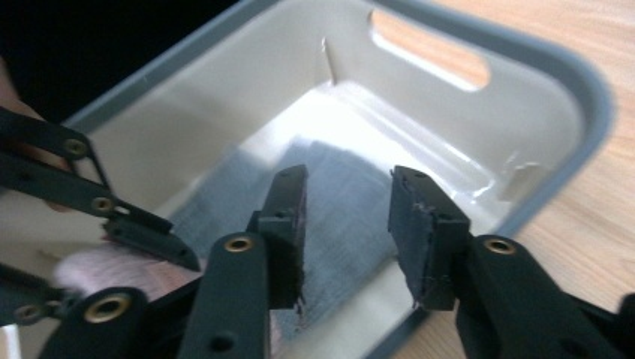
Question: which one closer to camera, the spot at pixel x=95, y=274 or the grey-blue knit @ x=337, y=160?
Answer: The spot at pixel x=95, y=274

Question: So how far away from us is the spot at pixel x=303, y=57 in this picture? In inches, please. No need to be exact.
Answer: About 10 inches

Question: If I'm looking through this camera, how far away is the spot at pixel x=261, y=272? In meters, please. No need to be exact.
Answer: About 0.06 meters

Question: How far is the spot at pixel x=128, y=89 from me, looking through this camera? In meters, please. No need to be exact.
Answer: About 0.19 meters

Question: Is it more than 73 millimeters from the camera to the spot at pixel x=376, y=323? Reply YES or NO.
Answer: YES

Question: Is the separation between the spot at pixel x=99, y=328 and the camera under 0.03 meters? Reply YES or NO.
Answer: NO

